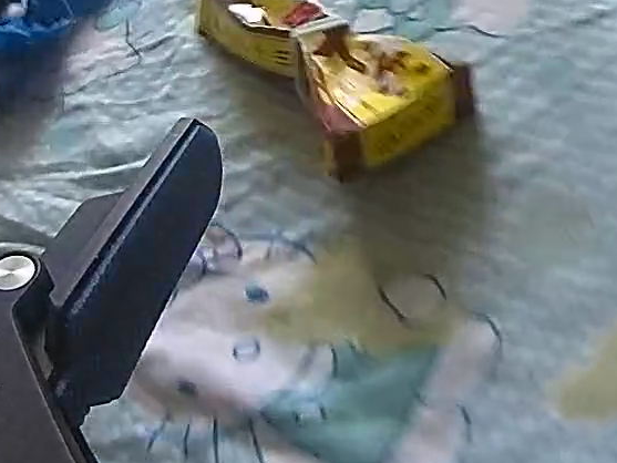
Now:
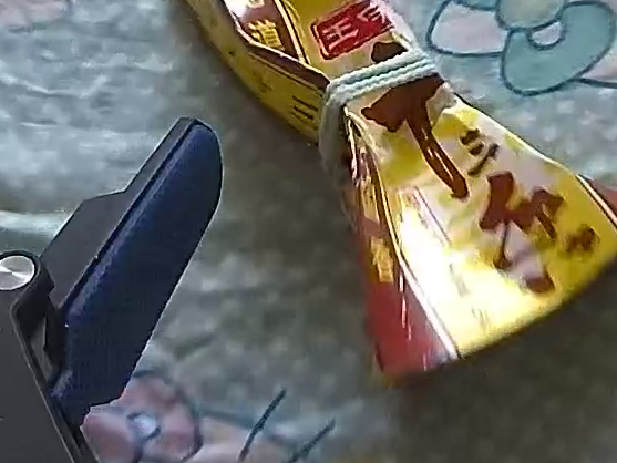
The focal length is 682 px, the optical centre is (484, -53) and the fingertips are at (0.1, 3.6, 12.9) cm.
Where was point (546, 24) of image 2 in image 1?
[415, 8]
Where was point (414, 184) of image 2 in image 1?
[342, 77]
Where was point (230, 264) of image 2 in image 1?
[254, 154]
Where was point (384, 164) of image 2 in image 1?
[327, 73]
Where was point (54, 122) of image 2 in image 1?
[140, 115]
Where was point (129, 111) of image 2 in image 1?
[184, 99]
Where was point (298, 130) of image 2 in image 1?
[282, 75]
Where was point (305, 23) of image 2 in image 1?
[278, 16]
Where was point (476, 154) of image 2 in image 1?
[370, 52]
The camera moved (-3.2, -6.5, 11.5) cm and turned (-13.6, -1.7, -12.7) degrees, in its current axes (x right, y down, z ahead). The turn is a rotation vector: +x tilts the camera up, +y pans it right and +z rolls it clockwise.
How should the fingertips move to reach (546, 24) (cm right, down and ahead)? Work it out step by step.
In image 1: (415, 8)
Lens distortion: small
Corrected for the turn = (415, 8) rotated by (13.6, 1.7, 12.7) degrees = (441, -168)
Parallax in y = -168 - 24 = -192 px
Pixels from centre = -168 - (-53) = -115 px
Depth = (focal length × move down - pixels from centre × move ahead) / parallax = (682 × (-6.5) - (-115) × 11.5) / (-192) = (-4433 - (-1322.5)) / (-192) = -3110.5 / (-192) = 16.2 cm
Right of the camera = (x - centre x) × depth / focal length = (546 - 484) × 16.2 / 682 = 1.5 cm
Down from the camera = (y - centre y) × depth / focal length = (24 - (-53)) × 16.2 / 682 = 1.8 cm
Offset = (right, down, depth) - fingertips = (1.5, 1.8, 16.2) - (0.1, 3.6, 12.9) = (1.4, -1.8, 3.3) cm
Between the fingers? no
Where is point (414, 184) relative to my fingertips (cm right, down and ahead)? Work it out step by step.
In image 1: (342, 77)
Lens distortion: small
Corrected for the turn = (342, 77) rotated by (13.6, 1.7, 12.7) degrees = (358, -117)
Parallax in y = -117 - 184 = -301 px
Pixels from centre = -117 - (-53) = -64 px
Depth = (focal length × move down - pixels from centre × move ahead) / parallax = (682 × (-6.5) - (-64) × 11.5) / (-301) = (-4433 - (-736)) / (-301) = -3697 / (-301) = 12.3 cm
Right of the camera ≈ -1.3 cm
Down from the camera ≈ 4.5 cm
Offset = (right, down, depth) - fingertips = (-1.3, 4.5, 12.3) - (0.1, 3.6, 12.9) = (-1.4, 0.9, -0.6) cm
Between the fingers? yes
